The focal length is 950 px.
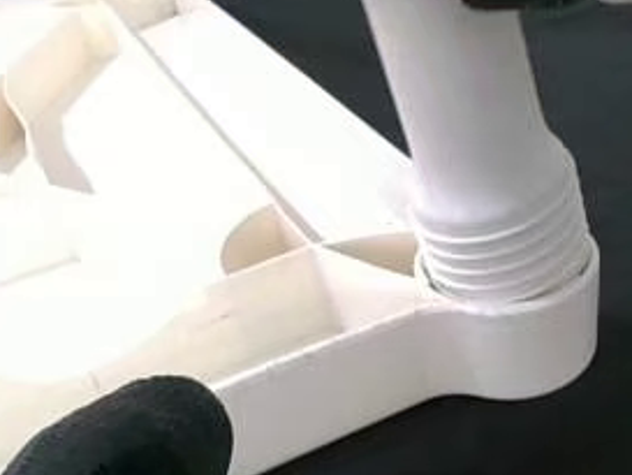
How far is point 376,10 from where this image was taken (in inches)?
9.86

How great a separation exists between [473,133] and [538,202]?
2.8 centimetres

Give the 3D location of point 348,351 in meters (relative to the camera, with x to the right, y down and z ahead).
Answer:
(0.010, 0.034, 0.280)

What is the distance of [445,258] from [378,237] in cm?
3.1

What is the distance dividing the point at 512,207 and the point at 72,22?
0.379 metres

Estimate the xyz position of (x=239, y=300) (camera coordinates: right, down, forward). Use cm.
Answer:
(-2.2, 2.0, 29.4)

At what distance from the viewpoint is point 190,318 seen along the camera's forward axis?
0.292 m

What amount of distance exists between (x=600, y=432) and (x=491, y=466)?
0.131ft

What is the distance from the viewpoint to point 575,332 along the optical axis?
0.288 m

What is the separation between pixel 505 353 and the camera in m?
0.285

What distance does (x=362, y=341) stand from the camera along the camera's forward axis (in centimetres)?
28.0

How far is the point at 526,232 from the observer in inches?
10.45

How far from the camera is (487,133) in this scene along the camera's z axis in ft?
0.840

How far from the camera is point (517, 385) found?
29.1 centimetres

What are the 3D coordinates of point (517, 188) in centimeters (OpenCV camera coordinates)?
(5.7, -1.4, 26.2)

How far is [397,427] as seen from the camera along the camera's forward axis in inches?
11.55
